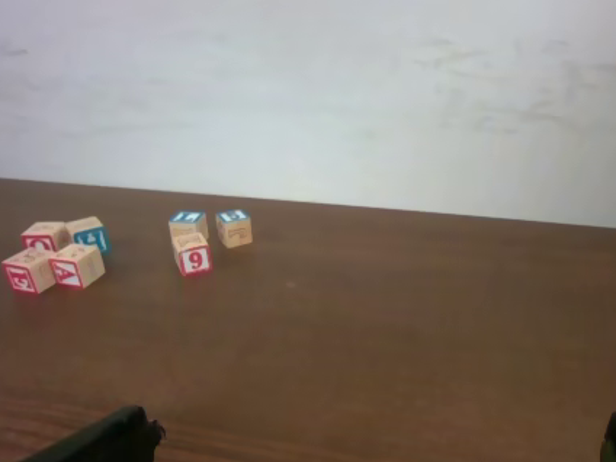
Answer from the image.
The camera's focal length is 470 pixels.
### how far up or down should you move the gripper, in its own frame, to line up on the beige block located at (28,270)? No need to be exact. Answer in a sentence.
The up/down move of the end effector in its own frame that lines it up with the beige block located at (28,270) is 11 centimetres down.

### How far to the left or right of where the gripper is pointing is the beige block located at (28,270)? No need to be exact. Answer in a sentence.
Seen from the wrist camera, the beige block located at (28,270) is offset from the fingertips by 31 centimetres to the left.

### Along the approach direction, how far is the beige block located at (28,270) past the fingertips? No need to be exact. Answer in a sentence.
The along-axis distance from the fingertips to the beige block located at (28,270) works out to 30 centimetres.

